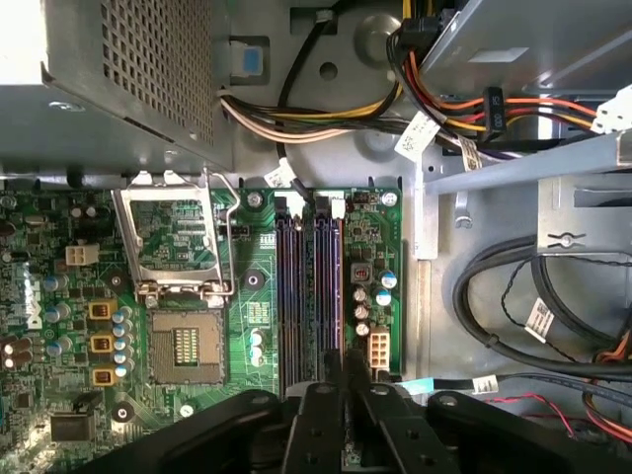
The distance from the green motherboard at 59,296 to the spot at pixel 501,262 is 24.3 centimeters.
The camera is separated from the spot at pixel 158,160 by 15.8 centimeters.
The spot at pixel 32,394 lies at roughly 21.6 centimeters from the camera.
The camera sees the open CPU socket at 183,345 at a depth of 21.4 centimeters.
The camera's distance to the spot at pixel 321,211 is greater than its distance to the spot at pixel 188,115 by 5.2 centimeters.
Along the camera's viewing axis, the green motherboard at 59,296 is 21.2 centimeters out.
In camera coordinates, the spot at pixel 501,262 has a depth of 21.3 centimeters.
The metal case at 128,69 lies at roughly 9.5 centimeters from the camera.
